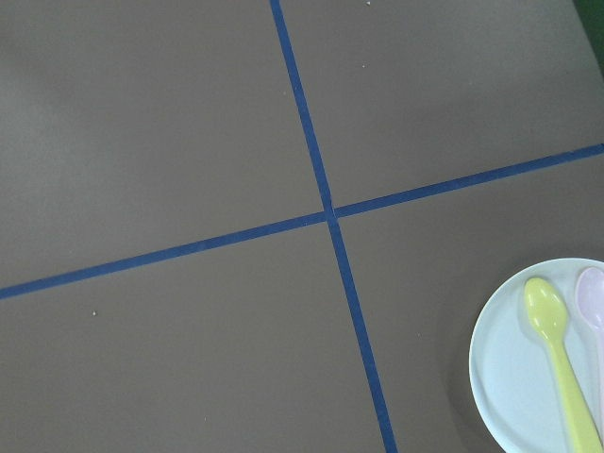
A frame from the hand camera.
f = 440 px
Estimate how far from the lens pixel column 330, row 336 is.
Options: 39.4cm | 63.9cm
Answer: 39.4cm
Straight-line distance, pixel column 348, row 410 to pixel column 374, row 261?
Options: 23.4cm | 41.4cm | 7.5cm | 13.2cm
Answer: 13.2cm
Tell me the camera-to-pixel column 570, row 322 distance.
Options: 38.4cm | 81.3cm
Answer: 38.4cm
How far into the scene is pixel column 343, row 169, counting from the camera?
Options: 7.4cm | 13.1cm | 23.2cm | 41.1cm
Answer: 41.1cm
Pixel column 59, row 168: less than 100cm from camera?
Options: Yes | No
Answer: Yes
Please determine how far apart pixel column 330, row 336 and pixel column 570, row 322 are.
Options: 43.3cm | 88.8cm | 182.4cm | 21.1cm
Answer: 21.1cm
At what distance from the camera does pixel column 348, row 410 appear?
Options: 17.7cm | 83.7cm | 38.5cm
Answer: 38.5cm
